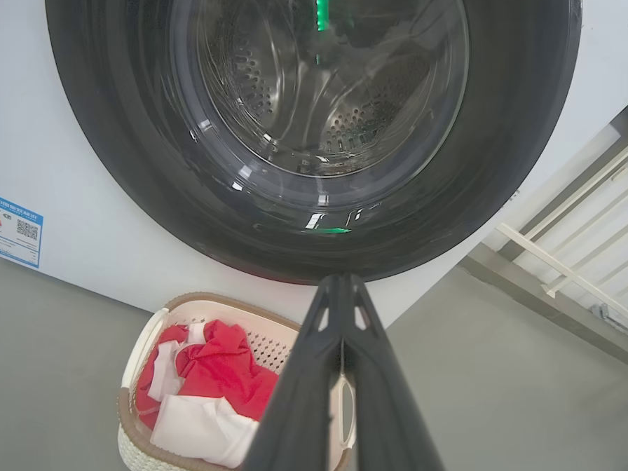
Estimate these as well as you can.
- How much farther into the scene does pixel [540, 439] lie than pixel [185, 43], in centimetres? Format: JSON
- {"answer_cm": 53.9}
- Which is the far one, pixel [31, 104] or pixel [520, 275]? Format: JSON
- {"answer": "pixel [520, 275]"}
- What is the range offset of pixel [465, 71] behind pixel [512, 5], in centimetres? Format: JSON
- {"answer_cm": 5.0}
